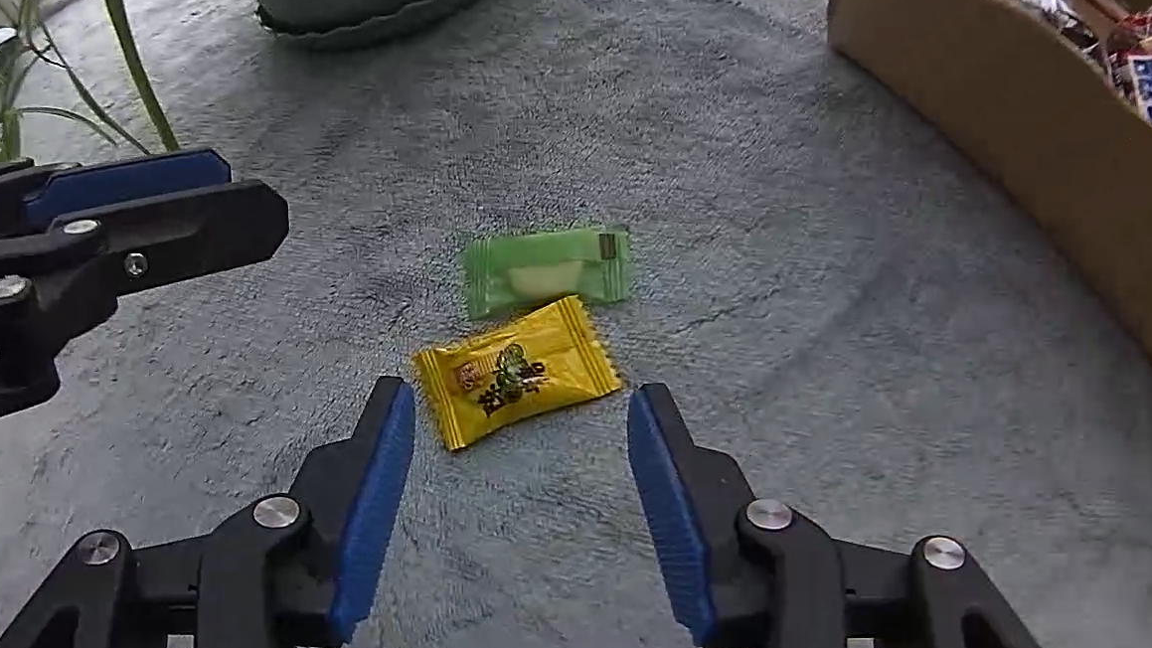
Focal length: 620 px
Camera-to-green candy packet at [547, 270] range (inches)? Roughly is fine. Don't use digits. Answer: seven inches
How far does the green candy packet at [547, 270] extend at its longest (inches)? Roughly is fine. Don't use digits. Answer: two inches
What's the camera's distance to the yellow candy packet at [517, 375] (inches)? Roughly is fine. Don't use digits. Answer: six inches
